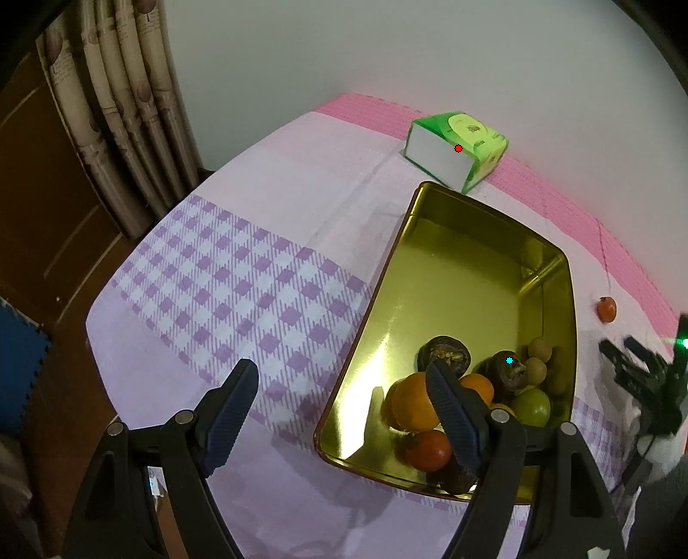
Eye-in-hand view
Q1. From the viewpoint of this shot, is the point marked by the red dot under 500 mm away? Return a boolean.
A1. True

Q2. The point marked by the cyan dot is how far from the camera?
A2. 170 mm

